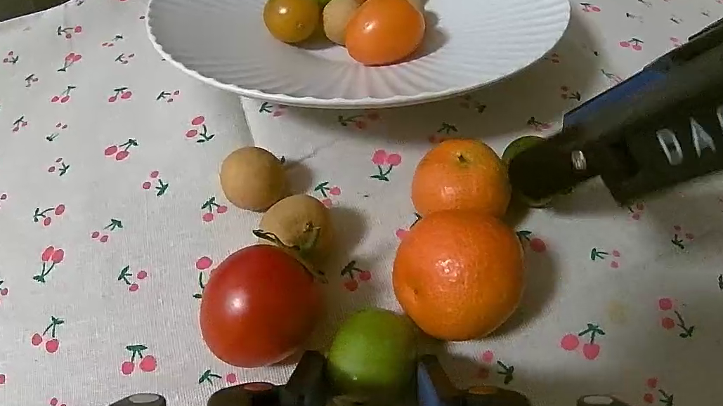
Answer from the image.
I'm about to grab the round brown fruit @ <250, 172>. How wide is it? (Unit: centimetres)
Around 2.6 cm.
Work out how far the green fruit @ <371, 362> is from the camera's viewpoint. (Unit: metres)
Around 0.144 m.
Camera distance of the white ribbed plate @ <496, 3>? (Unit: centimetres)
Around 25.4 cm.
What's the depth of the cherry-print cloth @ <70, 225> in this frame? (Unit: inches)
Around 8.2 in.
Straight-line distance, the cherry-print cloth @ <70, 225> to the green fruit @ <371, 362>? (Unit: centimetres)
Around 15.5 cm.
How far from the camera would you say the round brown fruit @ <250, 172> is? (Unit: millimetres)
Around 197 mm.
